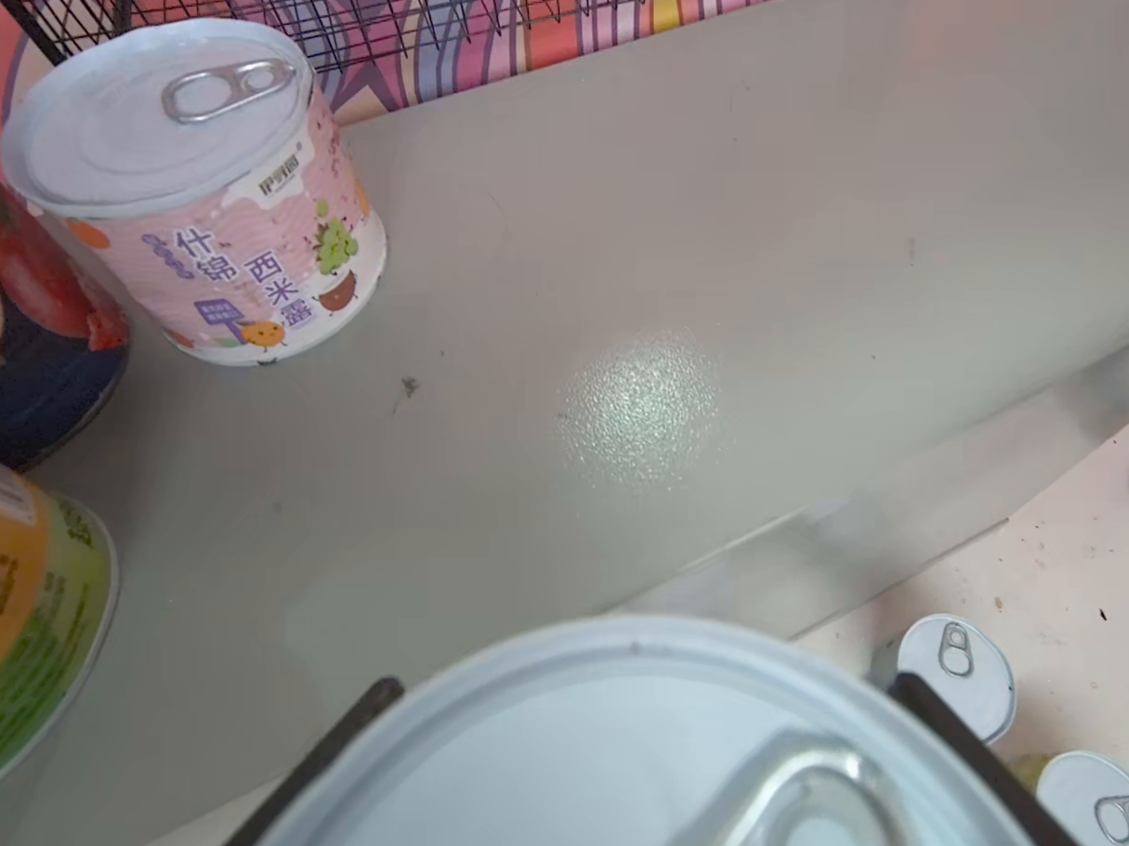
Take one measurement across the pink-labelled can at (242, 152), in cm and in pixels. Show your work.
True span: about 7.0 cm
Edge pixels: (119, 278), (313, 80)
Apparent span = sqrt((313 - 119)^2 + (278 - 80)^2) = 277 px
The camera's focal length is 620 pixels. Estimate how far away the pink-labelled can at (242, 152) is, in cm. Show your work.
Distance = focal length * true span / apparent span = 620 * 7.0 / 277 = 15.7 cm
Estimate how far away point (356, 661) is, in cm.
15.1
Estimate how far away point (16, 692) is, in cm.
13.6
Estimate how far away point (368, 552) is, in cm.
16.5
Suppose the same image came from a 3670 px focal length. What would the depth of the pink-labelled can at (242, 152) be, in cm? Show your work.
Distance = focal length * true span / apparent span = 3670 * 7.0 / 277 = 92.7 cm
